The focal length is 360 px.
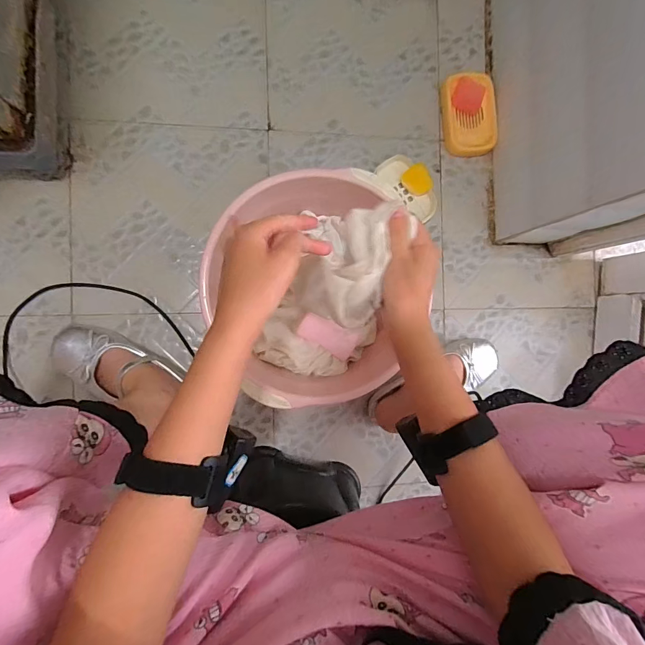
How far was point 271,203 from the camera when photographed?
557 mm

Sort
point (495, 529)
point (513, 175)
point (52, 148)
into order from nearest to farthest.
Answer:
point (495, 529) → point (52, 148) → point (513, 175)

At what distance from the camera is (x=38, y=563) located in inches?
9.09

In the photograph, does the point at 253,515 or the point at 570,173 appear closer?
the point at 253,515

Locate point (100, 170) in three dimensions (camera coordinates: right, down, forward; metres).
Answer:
(-0.338, -0.232, 0.553)

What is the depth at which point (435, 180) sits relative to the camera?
0.64 metres

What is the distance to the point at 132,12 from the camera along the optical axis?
0.56 m

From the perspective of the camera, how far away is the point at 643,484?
0.910ft

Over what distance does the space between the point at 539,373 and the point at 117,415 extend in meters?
0.67

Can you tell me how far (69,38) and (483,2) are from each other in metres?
0.68

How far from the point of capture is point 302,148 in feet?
1.99

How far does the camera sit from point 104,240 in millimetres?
558

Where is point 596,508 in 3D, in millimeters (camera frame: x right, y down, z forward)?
(216, 147, 287)

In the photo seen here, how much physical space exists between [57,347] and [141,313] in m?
0.12

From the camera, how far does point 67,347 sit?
0.51m

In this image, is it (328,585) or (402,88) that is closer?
(328,585)

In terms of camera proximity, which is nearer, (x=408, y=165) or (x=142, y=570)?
(x=142, y=570)

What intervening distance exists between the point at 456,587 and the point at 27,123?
0.71m

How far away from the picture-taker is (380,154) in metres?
0.63

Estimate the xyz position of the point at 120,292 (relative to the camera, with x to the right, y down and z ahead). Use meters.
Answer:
(-0.313, -0.047, 0.564)

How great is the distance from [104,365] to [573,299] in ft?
2.61

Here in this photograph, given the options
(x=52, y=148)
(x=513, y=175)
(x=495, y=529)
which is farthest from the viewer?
(x=513, y=175)

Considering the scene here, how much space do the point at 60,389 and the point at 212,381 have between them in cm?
41.7
